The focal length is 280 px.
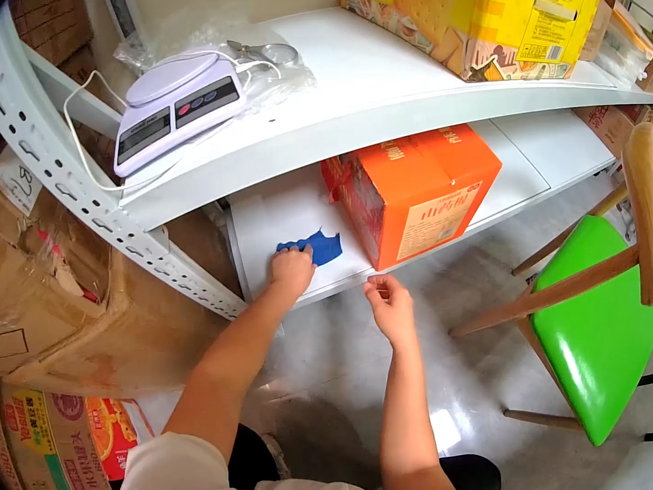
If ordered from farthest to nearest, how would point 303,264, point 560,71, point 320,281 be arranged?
point 320,281 > point 303,264 > point 560,71

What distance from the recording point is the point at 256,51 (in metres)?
0.30

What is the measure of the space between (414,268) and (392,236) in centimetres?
45.4

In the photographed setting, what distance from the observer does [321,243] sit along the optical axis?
64.3cm

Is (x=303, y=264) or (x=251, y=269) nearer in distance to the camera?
(x=303, y=264)

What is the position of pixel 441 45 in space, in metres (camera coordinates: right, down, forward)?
(0.131, -0.241, 0.250)

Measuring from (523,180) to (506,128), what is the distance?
0.21 meters

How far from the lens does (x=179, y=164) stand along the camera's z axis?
0.718 feet

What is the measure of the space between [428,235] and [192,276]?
1.396ft

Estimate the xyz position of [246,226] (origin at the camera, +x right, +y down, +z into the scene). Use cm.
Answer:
(-20.3, -4.6, 68.9)

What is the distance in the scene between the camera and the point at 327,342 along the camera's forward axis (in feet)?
2.62

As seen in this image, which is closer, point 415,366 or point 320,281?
point 415,366

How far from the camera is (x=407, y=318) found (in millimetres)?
396

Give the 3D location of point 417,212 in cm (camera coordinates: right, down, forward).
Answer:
(14.3, -5.2, 42.2)

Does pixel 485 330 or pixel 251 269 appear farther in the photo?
pixel 485 330

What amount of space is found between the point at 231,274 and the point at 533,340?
29.41 inches

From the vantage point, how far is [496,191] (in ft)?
2.27

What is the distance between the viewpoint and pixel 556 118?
2.456ft

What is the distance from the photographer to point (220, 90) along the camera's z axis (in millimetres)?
232

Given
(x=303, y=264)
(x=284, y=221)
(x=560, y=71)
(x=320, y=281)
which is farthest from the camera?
(x=284, y=221)

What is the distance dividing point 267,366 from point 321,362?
0.17m

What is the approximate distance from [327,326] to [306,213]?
34.7 centimetres

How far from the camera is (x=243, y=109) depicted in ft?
0.74
